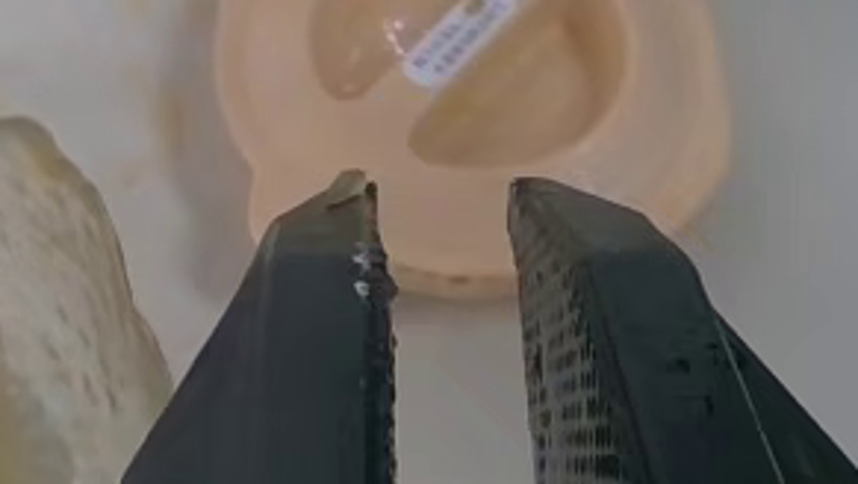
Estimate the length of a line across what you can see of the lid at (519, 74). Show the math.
Actual size ≈ 12.3 cm
Edges: (224, 110), (713, 52)
Apparent size = √((713 − 224)² + (110 − 52)²) = 492 px
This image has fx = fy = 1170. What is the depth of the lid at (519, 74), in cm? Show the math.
Depth = focal length × actual size ÷ apparent size = 1170 × 12.3 ÷ 492 = 29.2 cm
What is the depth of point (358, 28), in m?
0.302
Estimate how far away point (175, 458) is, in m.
0.066
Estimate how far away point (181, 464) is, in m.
0.065
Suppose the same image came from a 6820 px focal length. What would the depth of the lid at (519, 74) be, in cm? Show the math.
Depth = focal length × actual size ÷ apparent size = 6820 × 12.3 ÷ 492 = 170.5 cm
